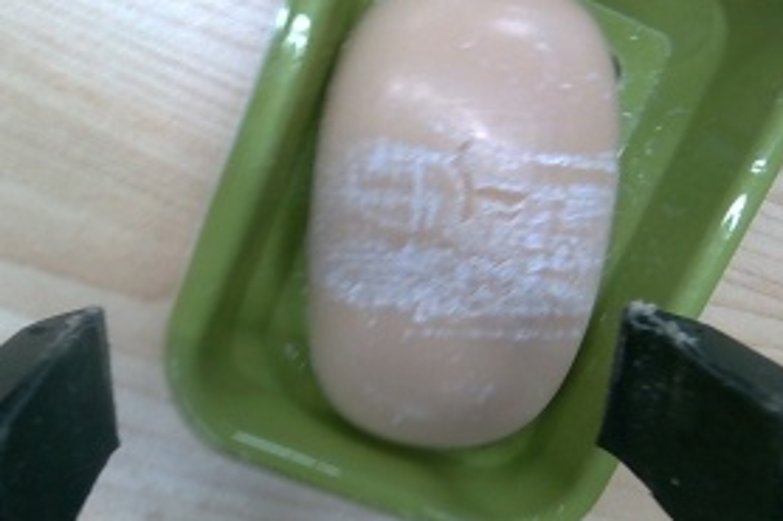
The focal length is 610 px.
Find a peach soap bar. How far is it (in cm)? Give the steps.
Pixel: (463, 206)
Endpoints: (314, 197), (608, 228)
Span in the image = sqrt((608 - 314)**2 + (228 - 197)**2) = 296 px
Real span ~ 5.3 cm
Depth = focal length * real span / span in the image = 610 * 5.3 / 296 = 10.9 cm
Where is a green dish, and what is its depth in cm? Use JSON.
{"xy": [252, 392], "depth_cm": 12.6}
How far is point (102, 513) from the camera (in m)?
0.16
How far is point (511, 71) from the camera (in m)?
0.10
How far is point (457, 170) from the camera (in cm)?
10.6
